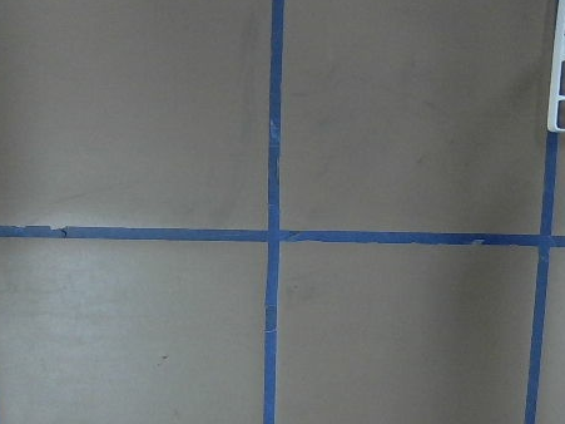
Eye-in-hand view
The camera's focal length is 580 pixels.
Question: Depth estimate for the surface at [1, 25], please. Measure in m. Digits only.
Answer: 0.489

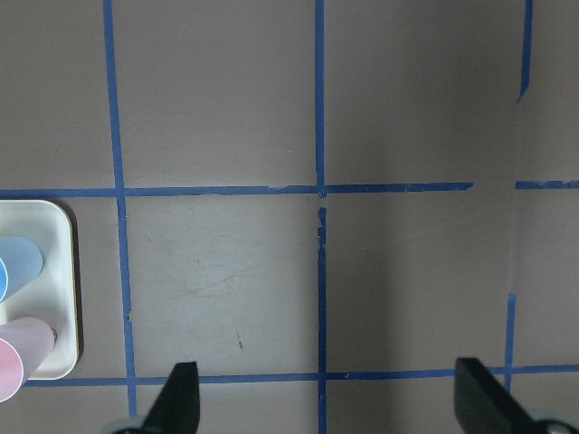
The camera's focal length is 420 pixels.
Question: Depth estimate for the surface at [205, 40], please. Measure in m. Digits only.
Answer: 0.481

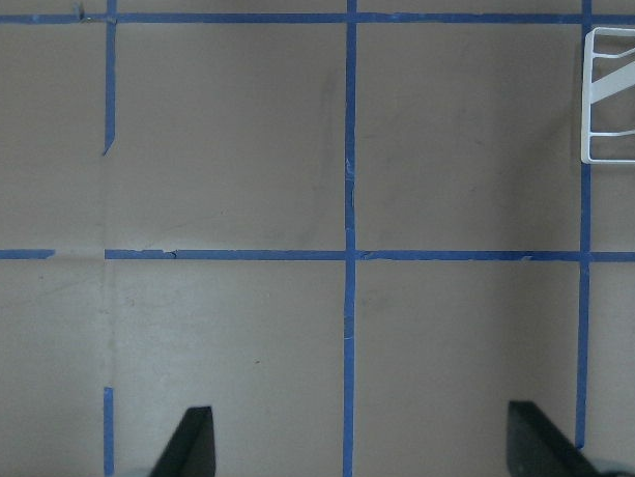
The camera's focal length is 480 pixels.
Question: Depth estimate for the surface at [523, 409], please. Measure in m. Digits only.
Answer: 0.136

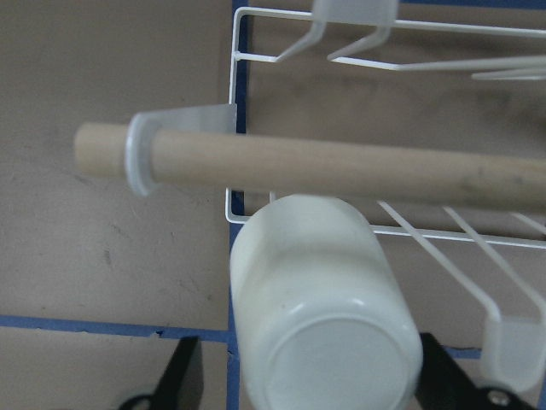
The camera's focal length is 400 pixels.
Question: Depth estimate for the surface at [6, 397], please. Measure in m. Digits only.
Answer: 0.322

